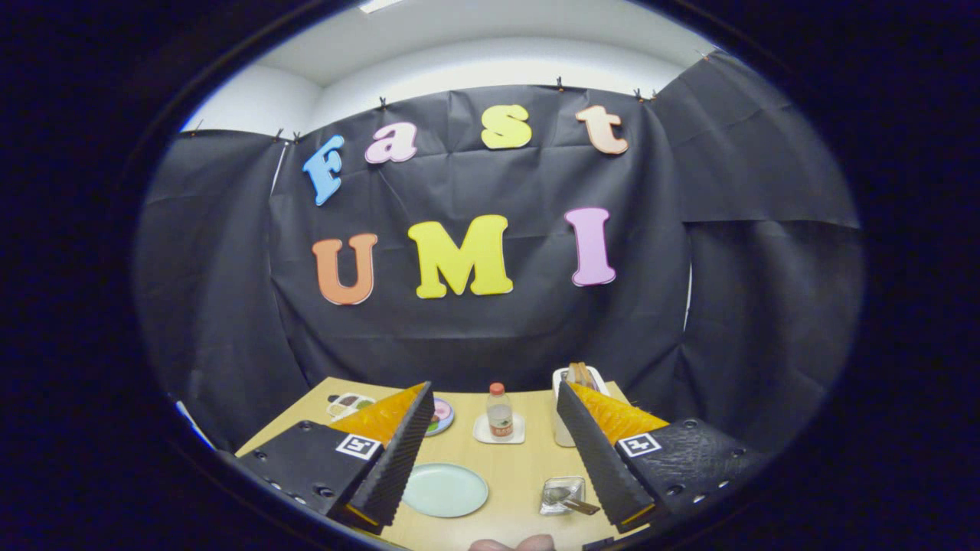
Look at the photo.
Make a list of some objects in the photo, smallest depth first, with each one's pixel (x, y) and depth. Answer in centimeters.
- white basket: [562, 436]; 43.1 cm
- plastic bottle: [499, 409]; 46.4 cm
- white palette tray: [481, 432]; 53.4 cm
- orange letter: [599, 123]; 73.0 cm
- yellow letter: [506, 127]; 77.0 cm
- purple letter: [394, 141]; 78.9 cm
- purple letter: [587, 223]; 80.3 cm
- blue letter: [320, 167]; 80.9 cm
- yellow letter: [481, 252]; 85.0 cm
- orange letter: [325, 252]; 85.3 cm

